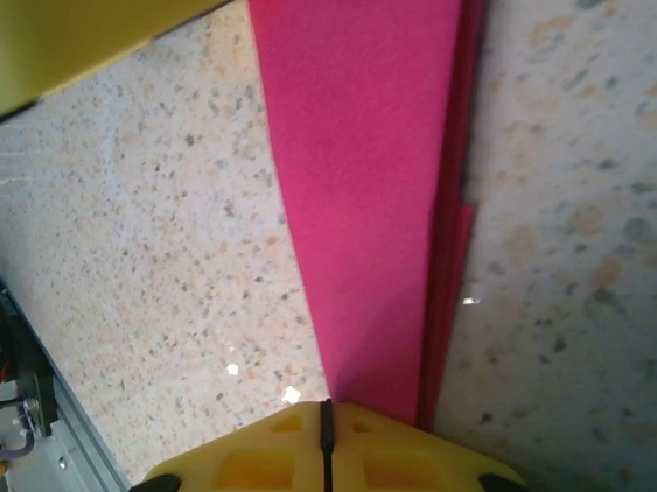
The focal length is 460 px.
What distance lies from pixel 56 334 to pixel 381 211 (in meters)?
0.282

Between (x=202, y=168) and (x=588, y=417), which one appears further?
(x=202, y=168)

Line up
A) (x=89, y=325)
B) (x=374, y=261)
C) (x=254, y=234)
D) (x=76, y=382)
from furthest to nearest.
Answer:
(x=76, y=382), (x=89, y=325), (x=254, y=234), (x=374, y=261)

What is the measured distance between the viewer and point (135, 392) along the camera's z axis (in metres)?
0.196

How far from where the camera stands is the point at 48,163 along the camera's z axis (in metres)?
0.225

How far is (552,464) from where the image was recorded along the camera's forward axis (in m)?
0.068

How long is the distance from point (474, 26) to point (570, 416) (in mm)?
57

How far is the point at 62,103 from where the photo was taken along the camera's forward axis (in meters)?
0.194

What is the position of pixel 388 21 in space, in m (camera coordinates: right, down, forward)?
(0.009, -0.034, 0.070)

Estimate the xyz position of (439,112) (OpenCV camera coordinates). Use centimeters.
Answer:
(1.6, -1.9, 6.7)

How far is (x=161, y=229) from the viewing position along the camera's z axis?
0.483 feet

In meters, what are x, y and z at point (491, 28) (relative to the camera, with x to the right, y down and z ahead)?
(0.022, -0.030, 0.063)

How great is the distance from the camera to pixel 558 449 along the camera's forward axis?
0.220 feet

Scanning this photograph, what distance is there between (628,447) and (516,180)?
39 millimetres

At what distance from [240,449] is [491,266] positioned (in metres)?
0.047

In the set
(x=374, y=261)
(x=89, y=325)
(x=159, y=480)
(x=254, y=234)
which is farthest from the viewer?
(x=89, y=325)

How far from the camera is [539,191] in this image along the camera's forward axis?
0.205 feet

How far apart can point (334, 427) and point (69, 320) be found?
9.14 inches

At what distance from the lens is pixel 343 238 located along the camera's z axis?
8.5cm

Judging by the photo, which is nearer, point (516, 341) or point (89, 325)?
point (516, 341)

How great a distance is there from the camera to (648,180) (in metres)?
0.054
